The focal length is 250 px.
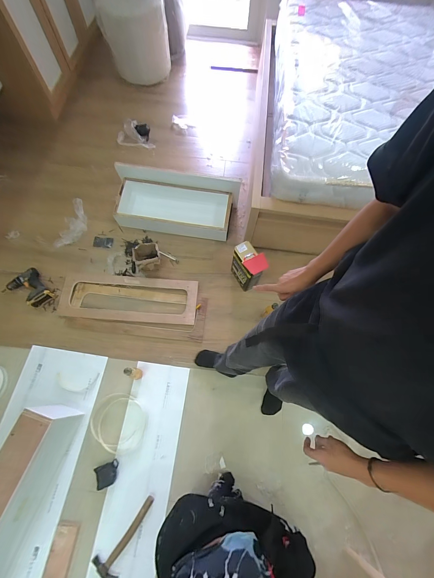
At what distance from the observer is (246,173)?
1767 mm

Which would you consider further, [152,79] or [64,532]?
[152,79]

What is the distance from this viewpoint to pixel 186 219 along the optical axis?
165.1cm

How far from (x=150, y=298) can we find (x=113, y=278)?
0.239m

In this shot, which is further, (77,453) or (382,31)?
(382,31)

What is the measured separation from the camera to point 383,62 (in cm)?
130.8

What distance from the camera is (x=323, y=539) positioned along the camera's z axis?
1055 mm

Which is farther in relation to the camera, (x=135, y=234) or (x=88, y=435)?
(x=135, y=234)

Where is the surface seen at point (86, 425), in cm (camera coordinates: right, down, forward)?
(-60.8, 63.7, 117.8)

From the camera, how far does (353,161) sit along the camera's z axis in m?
1.065

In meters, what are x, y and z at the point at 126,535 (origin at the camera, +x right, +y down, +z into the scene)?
(-0.363, 0.990, 1.015)

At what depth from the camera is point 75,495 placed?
1.035 m

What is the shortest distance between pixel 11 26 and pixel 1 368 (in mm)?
1905

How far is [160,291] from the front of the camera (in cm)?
140.0

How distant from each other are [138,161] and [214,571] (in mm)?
2138

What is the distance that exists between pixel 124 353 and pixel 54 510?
662 mm

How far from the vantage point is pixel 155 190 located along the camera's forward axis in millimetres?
1605

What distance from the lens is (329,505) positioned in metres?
1.105

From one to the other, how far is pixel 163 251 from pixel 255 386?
3.050 ft

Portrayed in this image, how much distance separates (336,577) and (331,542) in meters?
0.107

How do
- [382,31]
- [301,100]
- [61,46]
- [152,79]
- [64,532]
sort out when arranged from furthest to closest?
[152,79], [61,46], [382,31], [301,100], [64,532]

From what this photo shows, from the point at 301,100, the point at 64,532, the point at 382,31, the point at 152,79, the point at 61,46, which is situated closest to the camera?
the point at 64,532

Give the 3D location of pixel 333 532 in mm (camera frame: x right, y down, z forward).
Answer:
(491, 1030, 1067)
